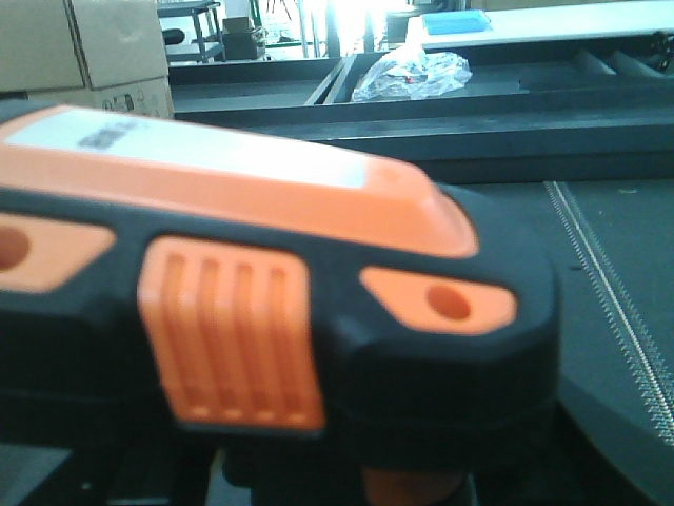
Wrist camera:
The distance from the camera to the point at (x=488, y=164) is 75 cm.
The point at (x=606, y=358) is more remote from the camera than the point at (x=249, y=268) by 39 cm.
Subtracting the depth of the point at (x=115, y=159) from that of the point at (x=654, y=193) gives 61 cm.
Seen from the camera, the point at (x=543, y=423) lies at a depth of 7 cm.
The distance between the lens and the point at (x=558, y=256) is 59 cm.
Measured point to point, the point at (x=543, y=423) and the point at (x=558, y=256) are 56 cm apart.
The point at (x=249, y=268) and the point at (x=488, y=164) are 73 cm apart.
